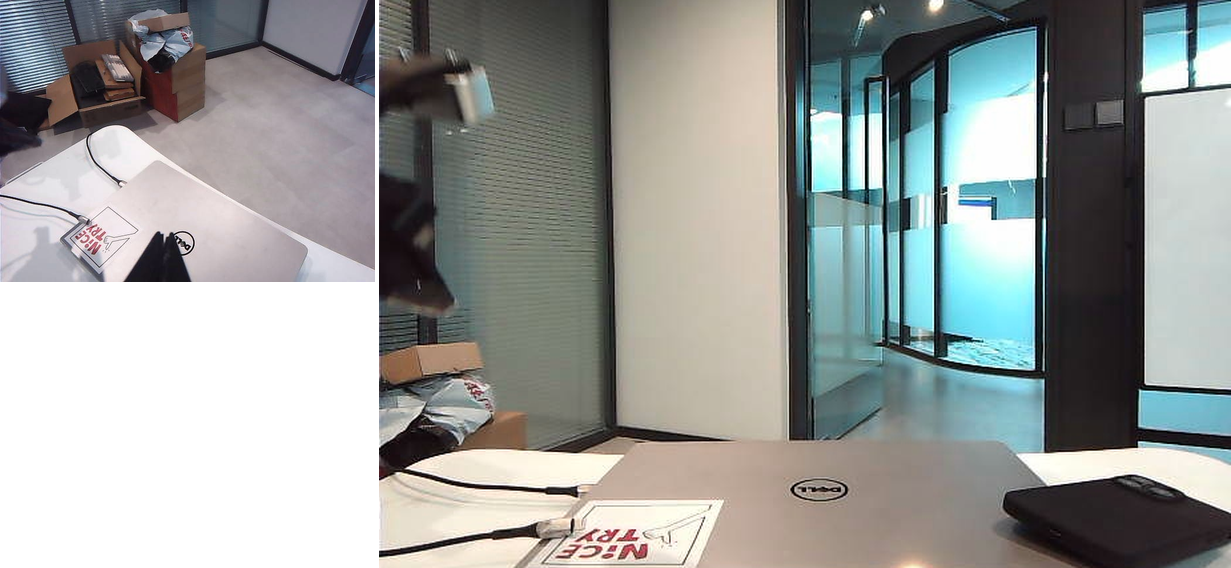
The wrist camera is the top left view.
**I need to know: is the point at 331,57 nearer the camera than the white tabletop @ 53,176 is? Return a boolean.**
false

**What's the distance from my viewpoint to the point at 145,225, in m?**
0.446 m

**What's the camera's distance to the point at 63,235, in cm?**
43.2 cm

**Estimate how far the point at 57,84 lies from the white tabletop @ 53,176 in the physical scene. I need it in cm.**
169.5 cm

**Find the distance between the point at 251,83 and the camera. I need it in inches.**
90.4 in

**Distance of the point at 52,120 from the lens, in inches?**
70.9 in

